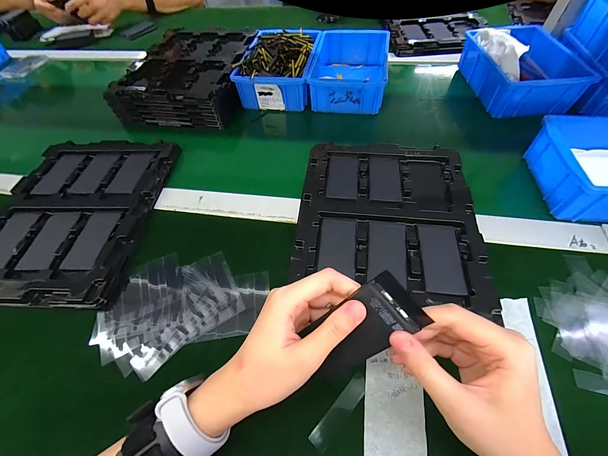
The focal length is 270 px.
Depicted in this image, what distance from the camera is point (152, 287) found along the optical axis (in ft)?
1.066

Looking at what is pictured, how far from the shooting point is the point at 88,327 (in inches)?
11.99

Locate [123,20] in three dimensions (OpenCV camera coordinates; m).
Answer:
(-0.566, -0.649, 0.851)

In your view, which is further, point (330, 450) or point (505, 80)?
point (505, 80)

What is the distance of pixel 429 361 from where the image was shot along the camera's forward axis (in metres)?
0.170

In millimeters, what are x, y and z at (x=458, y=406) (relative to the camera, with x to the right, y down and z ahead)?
(92, 106, 161)

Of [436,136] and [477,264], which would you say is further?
[436,136]

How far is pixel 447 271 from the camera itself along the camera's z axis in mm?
305

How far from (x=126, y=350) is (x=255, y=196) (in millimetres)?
241

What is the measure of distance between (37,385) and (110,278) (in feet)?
0.386

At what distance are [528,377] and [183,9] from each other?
1215 mm

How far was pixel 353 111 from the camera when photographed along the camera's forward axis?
498 millimetres

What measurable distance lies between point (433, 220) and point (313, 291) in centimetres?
22.1

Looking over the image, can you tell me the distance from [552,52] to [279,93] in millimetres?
501

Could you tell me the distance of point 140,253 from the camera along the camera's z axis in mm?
354

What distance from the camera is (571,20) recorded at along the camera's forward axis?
0.492 meters

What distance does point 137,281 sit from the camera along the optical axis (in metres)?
0.331

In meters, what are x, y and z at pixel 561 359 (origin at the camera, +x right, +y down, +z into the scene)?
(0.243, 0.124, 0.257)

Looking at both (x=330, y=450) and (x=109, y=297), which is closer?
(x=330, y=450)

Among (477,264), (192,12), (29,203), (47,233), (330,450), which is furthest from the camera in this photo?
(192,12)

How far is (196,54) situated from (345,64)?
1.071 ft

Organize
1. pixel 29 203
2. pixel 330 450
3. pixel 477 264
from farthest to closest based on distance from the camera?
1. pixel 29 203
2. pixel 477 264
3. pixel 330 450

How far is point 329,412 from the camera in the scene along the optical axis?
0.801 feet
